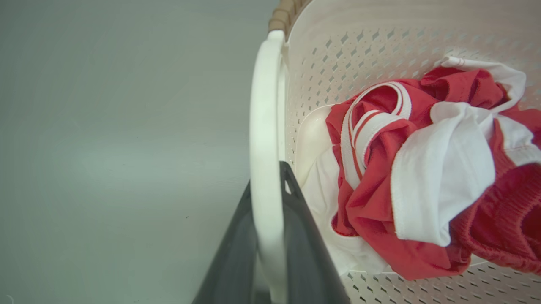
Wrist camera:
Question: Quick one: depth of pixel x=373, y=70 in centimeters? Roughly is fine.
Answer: about 19 cm

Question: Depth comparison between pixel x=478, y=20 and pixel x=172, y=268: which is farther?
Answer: pixel x=172, y=268

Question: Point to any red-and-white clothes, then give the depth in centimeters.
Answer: x=422, y=169, 13 cm

